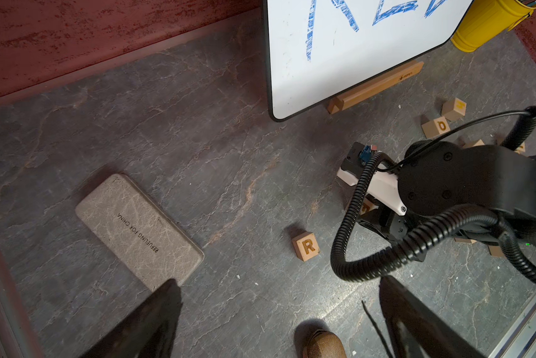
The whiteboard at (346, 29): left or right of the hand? Right
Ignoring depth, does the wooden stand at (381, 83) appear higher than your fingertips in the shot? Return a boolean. True
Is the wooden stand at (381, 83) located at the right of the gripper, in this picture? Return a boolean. True
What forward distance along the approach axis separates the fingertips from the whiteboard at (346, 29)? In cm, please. Roughly 24.8 cm
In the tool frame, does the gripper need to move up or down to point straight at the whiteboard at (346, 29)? Up
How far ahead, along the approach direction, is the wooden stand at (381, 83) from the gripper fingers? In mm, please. Roughly 326 mm
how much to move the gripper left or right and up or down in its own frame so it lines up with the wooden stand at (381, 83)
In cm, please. Right: 17.6 cm, up: 4.4 cm
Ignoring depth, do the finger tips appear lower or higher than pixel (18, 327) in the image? Higher
